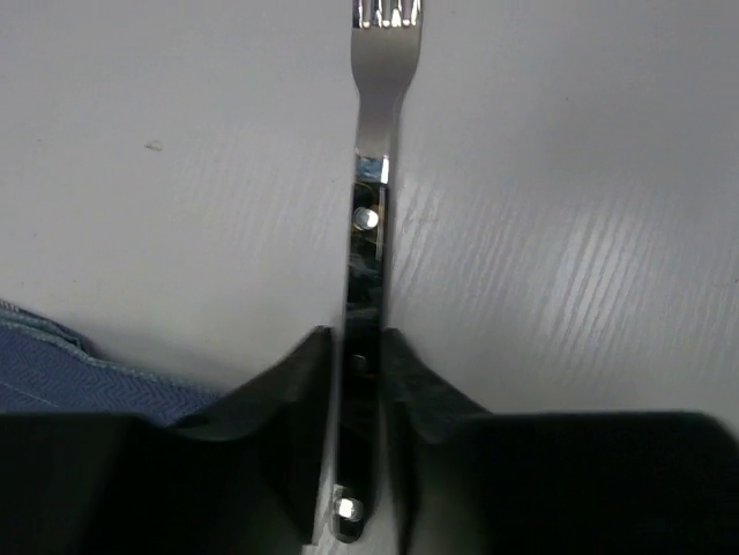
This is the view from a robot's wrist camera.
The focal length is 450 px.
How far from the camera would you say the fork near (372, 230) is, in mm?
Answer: 145 mm
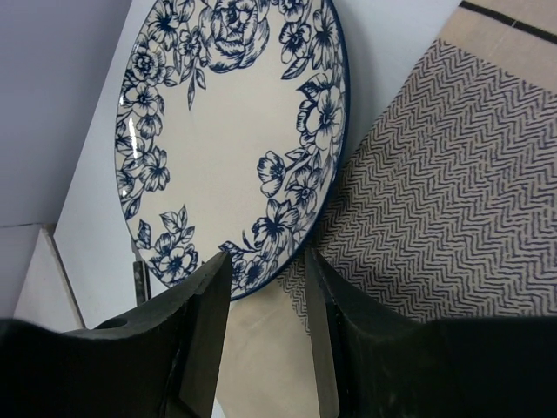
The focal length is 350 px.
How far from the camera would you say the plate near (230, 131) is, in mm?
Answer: 222 mm
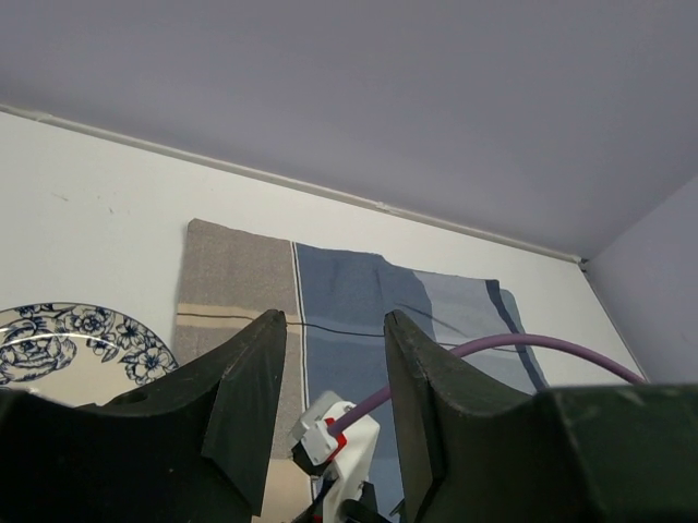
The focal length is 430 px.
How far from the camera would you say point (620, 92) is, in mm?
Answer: 666 mm
